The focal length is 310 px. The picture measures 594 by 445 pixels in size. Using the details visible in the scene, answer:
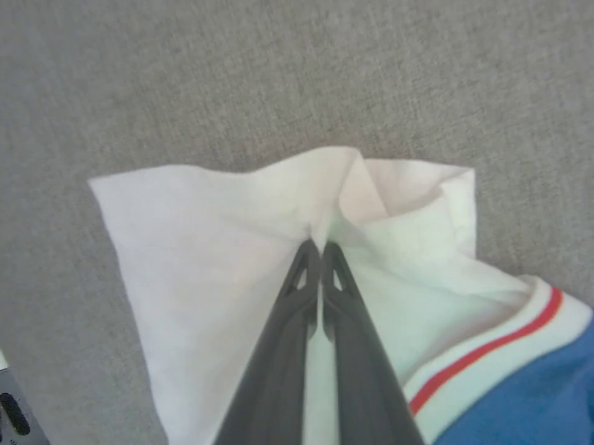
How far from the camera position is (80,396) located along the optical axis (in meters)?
0.112

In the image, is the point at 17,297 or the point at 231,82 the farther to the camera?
the point at 17,297

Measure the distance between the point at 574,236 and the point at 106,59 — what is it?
0.492ft

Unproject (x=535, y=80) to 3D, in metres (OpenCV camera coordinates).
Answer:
(0.068, -0.041, 0.082)

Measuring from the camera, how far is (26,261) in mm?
107

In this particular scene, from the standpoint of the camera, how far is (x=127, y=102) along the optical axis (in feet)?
0.303

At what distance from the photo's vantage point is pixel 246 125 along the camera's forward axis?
0.305 feet

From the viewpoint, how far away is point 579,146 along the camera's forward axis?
0.084m

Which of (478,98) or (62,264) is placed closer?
(478,98)

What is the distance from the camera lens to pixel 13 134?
0.099 meters

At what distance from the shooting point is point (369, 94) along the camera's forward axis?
8.5 cm

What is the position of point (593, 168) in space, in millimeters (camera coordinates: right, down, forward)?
(88, -16, 85)

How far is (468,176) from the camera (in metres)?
0.087

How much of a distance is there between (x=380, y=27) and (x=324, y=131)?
32 millimetres

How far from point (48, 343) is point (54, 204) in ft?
0.172

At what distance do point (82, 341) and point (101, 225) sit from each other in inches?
1.71

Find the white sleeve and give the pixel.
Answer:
(209, 247)
